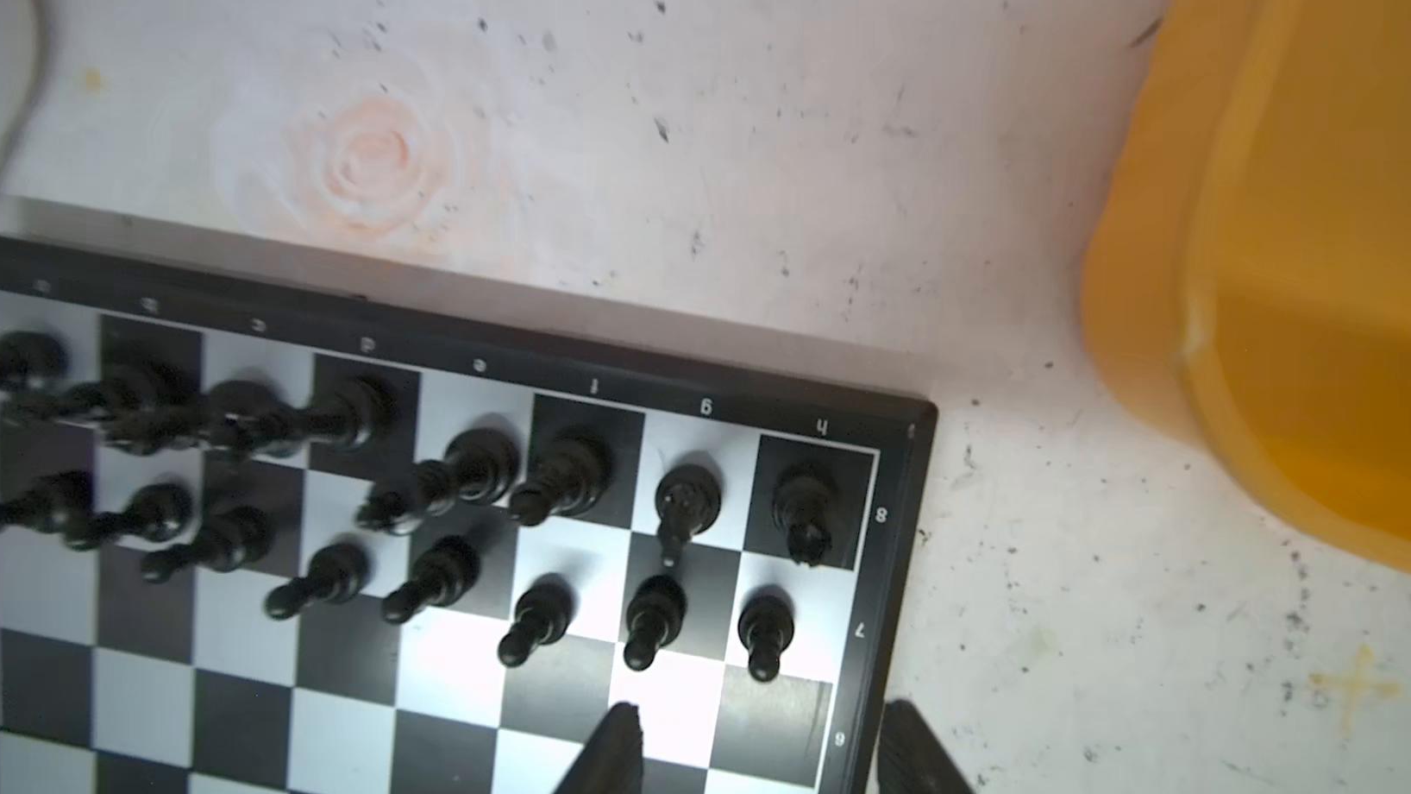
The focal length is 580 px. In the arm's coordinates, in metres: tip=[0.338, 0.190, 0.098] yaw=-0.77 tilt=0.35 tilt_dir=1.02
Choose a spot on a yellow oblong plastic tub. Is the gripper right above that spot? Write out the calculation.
Yellow oblong plastic tub: at (1342, 292)
Where the gripper would land: (773, 562)
Offset right in the image ≈ 0.155 m
Offset up in the image ≈ 0.071 m
Image right, in the arm's axes = (cos(yaw), sin(yaw)) = (cos(-0.77), sin(-0.77)) = (0.718, -0.696)
Image up, in the arm's axes = (-sin(yaw), cos(yaw)) = (0.696, 0.718)
Move = offset right × image right + offset up × image up = 0.155 × (0.718, -0.696) + 0.071 × (0.696, 0.718) = (0.161, -0.057) m
Goal = tip + move = (0.338, 0.190) + (0.161, -0.057) = (0.499, 0.133) m
Length of the move = √(0.161² + (-0.057)²) = 0.171 m
Lined up (within 0.02 m)? 0.171 ≥ 0.02, so no
